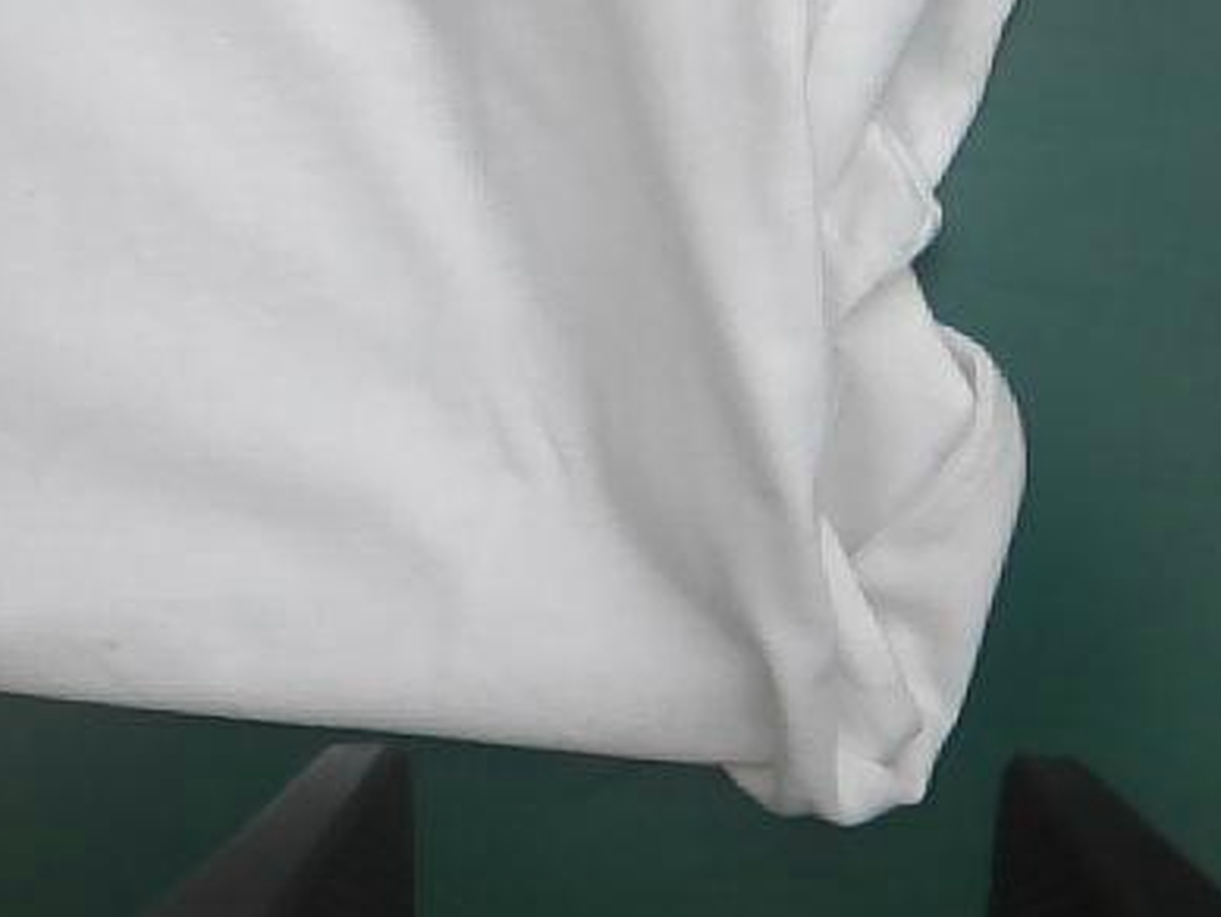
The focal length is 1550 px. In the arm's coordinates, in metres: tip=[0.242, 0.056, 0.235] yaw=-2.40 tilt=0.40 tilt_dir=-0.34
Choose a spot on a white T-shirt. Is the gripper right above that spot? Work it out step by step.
White T-shirt: at (299, 237)
Spot straight below the gripper: (851, 636)
Error right in the image ≈ -0.103 m
Error up in the image ≈ 0.068 m
Image right, in the arm's axes = (cos(yaw), sin(yaw)) = (cos(-2.40), sin(-2.40)) = (-0.737, -0.675)
Image up, in the arm's axes = (-sin(yaw), cos(yaw)) = (0.675, -0.737)
Move = error right × image right + error up × image up = -0.103 × (-0.737, -0.675) + 0.068 × (0.675, -0.737) = (0.122, 0.019) m
Goal = tip + move = (0.242, 0.056) + (0.122, 0.019) = (0.364, 0.075) m
Length of the move = √(0.122² + 0.019²) = 0.123 m
Lined up (within 0.02 m)? 0.123 ≥ 0.02, so no
